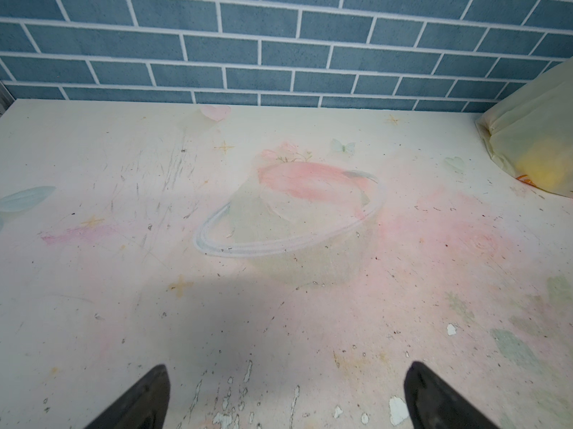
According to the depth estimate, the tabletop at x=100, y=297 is 23 cm from the camera.
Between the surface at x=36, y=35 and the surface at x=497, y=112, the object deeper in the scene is the surface at x=497, y=112.
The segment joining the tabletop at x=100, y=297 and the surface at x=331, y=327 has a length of 23 cm.
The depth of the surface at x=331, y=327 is 24 cm.
